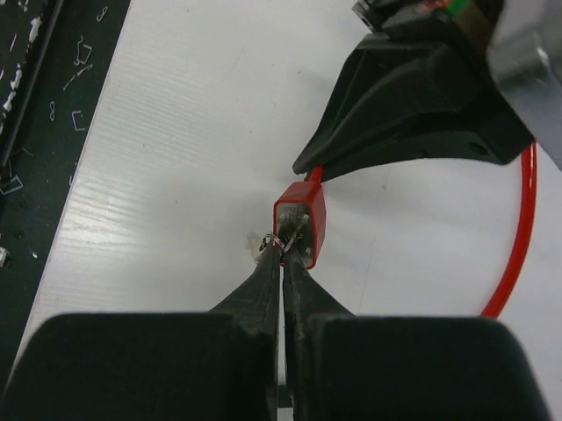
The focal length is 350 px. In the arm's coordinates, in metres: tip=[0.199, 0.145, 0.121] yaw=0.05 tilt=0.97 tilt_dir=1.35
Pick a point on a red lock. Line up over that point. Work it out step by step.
Red lock: pixel (299, 210)
Where the gripper would land: (228, 245)
Offset right in the image ≈ 0.007 m
Offset up in the image ≈ 0.020 m
Image right, in the arm's axes = (cos(yaw), sin(yaw)) = (cos(0.05), sin(0.05)) = (0.999, 0.050)
Image up, in the arm's axes = (-sin(yaw), cos(yaw)) = (-0.050, 0.999)
Move = offset right × image right + offset up × image up = 0.007 × (0.999, 0.050) + 0.020 × (-0.050, 0.999) = (0.006, 0.020) m
Target = tip + move = (0.199, 0.145) + (0.006, 0.020) = (0.205, 0.165) m
Distance to move = √(0.006² + 0.020²) = 0.021 m
Lined up already (within 0.02 m)? 0.021 ≥ 0.02, so no
